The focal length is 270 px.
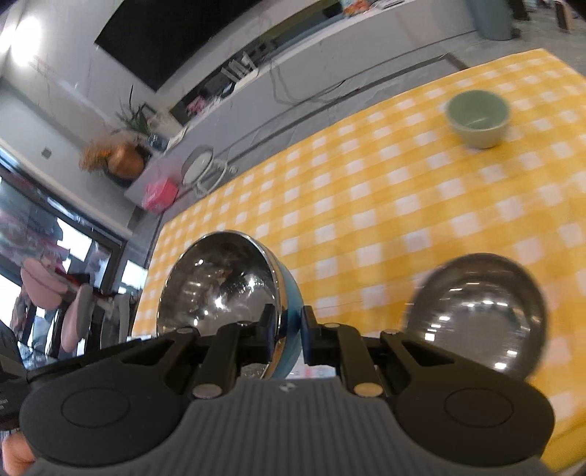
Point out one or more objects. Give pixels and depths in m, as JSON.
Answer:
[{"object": "green bowl", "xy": [477, 117], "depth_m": 0.280}]

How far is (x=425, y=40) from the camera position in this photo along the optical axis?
1.045 meters

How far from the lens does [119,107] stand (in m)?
1.647

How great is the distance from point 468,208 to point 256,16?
1.658 m

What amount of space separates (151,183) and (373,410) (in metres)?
2.375

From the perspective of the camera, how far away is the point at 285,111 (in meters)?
1.540

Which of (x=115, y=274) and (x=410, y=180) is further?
(x=115, y=274)

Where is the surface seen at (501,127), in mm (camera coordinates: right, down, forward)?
(243, -136, 223)

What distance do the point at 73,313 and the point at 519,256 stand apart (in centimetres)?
179.3

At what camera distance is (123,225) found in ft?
7.477

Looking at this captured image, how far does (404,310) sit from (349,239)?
0.124 m

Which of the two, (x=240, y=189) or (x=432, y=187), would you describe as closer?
(x=432, y=187)

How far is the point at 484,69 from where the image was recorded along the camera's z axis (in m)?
0.325

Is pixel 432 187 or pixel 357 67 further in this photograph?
pixel 357 67

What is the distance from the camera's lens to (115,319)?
4.919ft

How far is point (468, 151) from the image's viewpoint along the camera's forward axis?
0.293 m

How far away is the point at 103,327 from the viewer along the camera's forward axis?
1.553 m

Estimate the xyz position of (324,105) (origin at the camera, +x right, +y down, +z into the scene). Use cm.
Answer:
(18.7, -75.2, 132.4)
